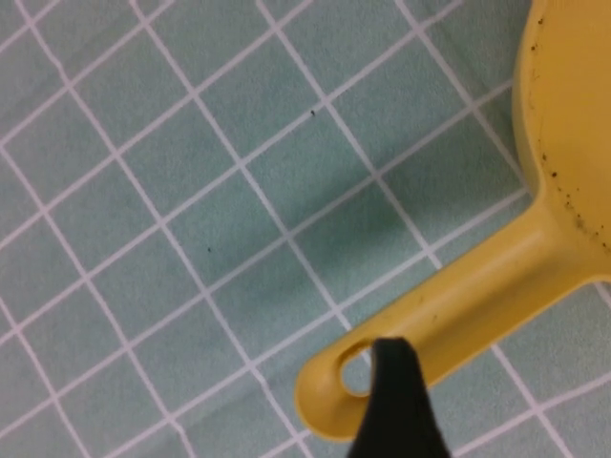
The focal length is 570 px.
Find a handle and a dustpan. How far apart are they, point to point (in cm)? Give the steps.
Handle: pixel (529, 264), depth ≈ 19.9 cm
Dustpan: pixel (555, 250), depth ≈ 19.9 cm
Difference across the image ≈ 1.0 cm
Depth difference = 19.9 - 19.9 = 0.0 cm
Distance = sqrt(difference across the image^2 + depth difference^2) = sqrt(1.0^2 + 0.0^2) = 1.0 cm
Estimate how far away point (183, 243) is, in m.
0.28
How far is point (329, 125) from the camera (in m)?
0.26
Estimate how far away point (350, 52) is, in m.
0.25
